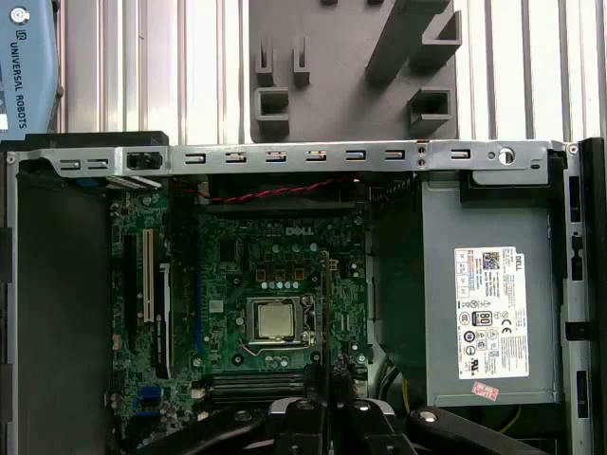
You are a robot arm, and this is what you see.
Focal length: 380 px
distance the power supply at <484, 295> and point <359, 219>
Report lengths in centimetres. 16.4 centimetres
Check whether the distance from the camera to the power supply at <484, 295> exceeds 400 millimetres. No
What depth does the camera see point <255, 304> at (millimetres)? 366 millimetres
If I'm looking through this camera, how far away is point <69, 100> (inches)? 14.7 inches
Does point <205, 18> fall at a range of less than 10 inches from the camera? No
